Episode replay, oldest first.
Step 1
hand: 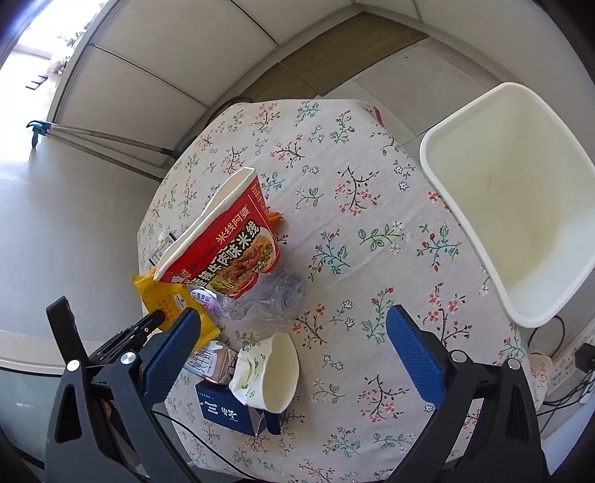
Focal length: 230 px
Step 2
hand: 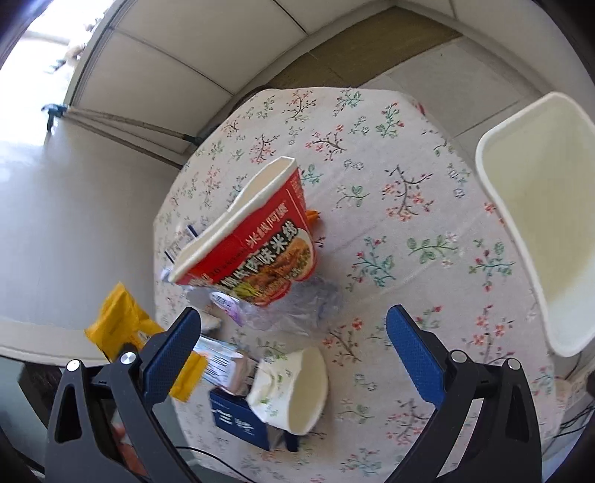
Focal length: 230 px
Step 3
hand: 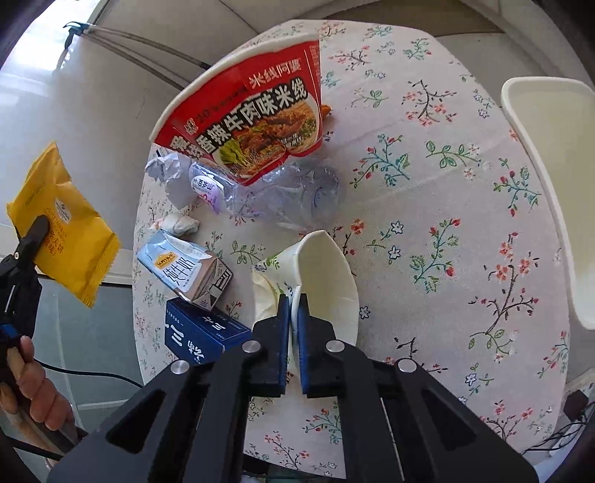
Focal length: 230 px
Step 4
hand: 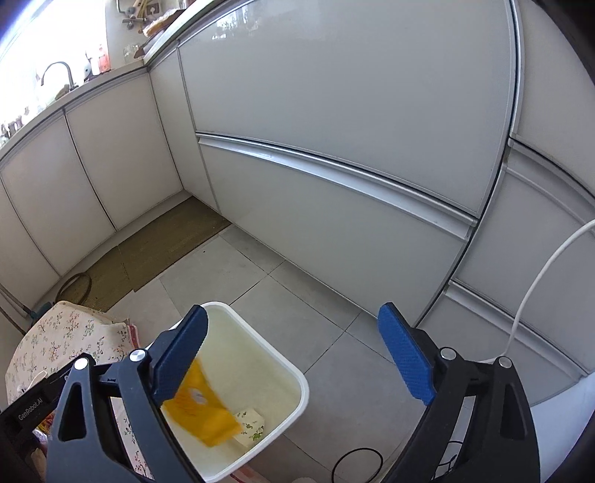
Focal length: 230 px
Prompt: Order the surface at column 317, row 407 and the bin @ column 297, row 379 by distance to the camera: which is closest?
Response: bin @ column 297, row 379

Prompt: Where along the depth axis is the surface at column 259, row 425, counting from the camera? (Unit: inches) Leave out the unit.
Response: 14.4

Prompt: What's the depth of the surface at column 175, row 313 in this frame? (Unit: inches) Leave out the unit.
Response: 24.9

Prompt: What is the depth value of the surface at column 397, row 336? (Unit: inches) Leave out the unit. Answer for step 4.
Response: 3.4

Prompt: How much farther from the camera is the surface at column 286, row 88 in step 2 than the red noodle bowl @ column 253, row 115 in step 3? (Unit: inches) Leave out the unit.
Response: 23.6

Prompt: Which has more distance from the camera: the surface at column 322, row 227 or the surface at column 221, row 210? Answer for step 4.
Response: surface at column 221, row 210

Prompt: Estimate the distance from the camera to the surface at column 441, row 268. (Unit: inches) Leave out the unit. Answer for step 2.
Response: 6.3

